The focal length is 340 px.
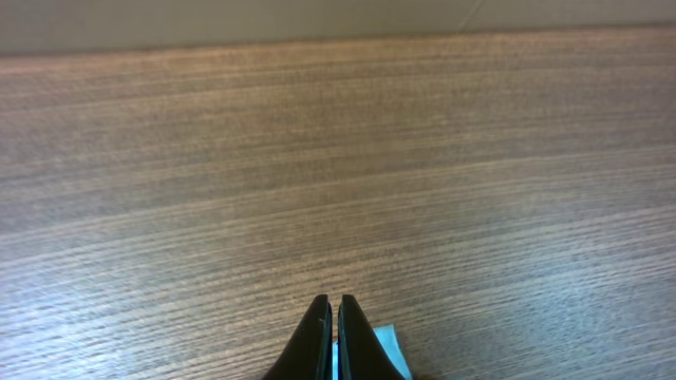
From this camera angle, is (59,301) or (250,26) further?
(250,26)

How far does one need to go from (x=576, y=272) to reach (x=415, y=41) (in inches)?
6.60

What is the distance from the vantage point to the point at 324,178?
0.604 feet

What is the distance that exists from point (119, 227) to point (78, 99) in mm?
78

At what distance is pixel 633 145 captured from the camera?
218 millimetres

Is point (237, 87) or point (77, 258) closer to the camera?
point (77, 258)

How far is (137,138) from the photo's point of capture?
179mm

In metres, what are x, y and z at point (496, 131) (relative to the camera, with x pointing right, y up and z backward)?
(0.096, 0.036, -0.208)

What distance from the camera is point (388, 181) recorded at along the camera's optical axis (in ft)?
0.618

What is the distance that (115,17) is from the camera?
17.5 cm

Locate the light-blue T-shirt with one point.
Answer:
[386, 343]

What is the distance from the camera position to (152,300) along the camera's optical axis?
0.505 feet

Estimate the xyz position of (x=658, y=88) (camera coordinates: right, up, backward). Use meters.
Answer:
(0.224, 0.072, -0.238)

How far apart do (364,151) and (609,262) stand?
0.149m

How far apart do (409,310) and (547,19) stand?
22.3 cm

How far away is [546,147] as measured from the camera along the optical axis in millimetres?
209

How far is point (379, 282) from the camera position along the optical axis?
169 mm

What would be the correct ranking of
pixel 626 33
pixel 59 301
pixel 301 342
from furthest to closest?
1. pixel 626 33
2. pixel 59 301
3. pixel 301 342
